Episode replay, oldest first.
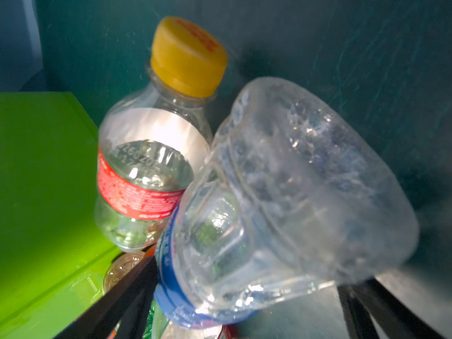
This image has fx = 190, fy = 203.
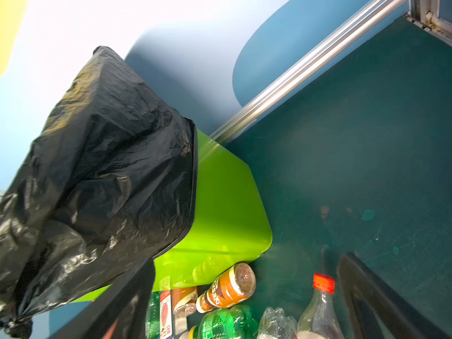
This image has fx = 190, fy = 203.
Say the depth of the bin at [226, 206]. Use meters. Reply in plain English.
It's about 0.331 meters away.
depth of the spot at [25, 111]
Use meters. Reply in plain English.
About 0.466 meters from the camera.
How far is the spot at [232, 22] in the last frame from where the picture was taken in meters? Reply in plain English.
I'd say 0.354 meters.
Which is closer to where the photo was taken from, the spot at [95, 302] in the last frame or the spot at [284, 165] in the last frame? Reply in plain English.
The spot at [95, 302] in the last frame is in front.
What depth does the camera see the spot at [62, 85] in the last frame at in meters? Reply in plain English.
Its depth is about 0.425 meters.
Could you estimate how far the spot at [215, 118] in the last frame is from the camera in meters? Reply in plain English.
Depth: 0.535 meters.
